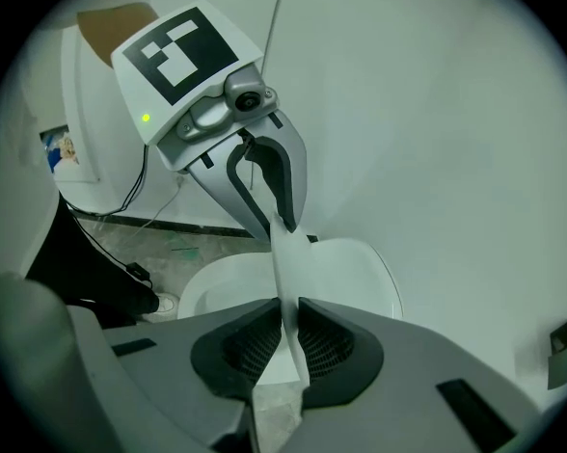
Give the depth of the spot at (359, 276) relative to the camera. Use cm. Write numbers in words.
Answer:
forty-one centimetres
What's the depth to pixel (196, 309)? Use cm. Write numbers in words.
Answer:
thirty-one centimetres
From the camera's point of view, how much farther is pixel (314, 152) than pixel (181, 142)? Use cm. Write numbers in words.
Answer:
fifty-two centimetres
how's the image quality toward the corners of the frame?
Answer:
Dark vignetting, a bit soft
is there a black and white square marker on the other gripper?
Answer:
Yes, there's a black and white square marker on top of it.
Depth reading at pixel (155, 231)? Use cm. Write numbers in words.
Answer:
seventy-five centimetres
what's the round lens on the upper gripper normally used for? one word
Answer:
Imaging
